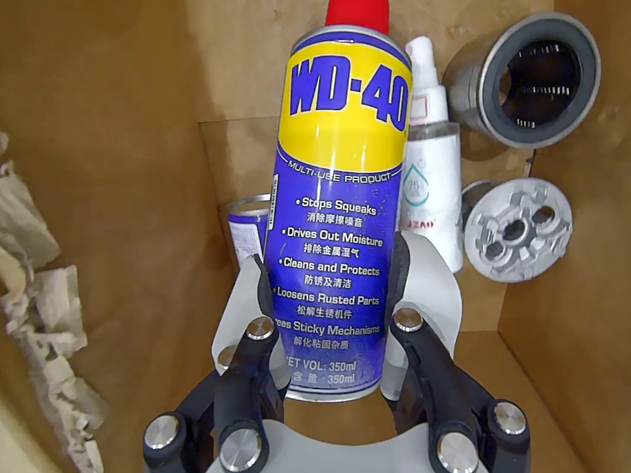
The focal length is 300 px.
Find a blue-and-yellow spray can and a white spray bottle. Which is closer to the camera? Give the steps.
Blue-and-yellow spray can: pixel (341, 181), depth: about 12.3 cm
White spray bottle: pixel (431, 181), depth: about 16.5 cm
Comparison: 12.3 < 16.5
Closer: blue-and-yellow spray can
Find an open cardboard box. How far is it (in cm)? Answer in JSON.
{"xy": [599, 243], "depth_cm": 13.6}
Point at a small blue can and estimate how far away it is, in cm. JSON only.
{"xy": [248, 223], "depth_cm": 17.1}
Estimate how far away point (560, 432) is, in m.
0.163
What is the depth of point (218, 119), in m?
0.191
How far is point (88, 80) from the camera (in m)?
0.113
